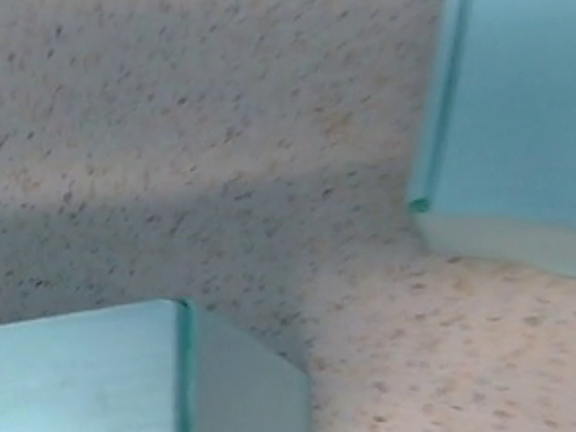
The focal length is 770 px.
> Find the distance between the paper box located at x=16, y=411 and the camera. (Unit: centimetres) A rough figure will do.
18 centimetres
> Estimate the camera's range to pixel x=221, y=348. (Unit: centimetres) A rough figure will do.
19 centimetres
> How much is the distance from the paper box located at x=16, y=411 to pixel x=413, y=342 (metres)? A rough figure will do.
0.14 metres
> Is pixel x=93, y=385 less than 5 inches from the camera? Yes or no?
no
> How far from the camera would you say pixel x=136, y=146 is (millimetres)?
321 millimetres
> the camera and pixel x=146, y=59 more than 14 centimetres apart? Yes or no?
yes
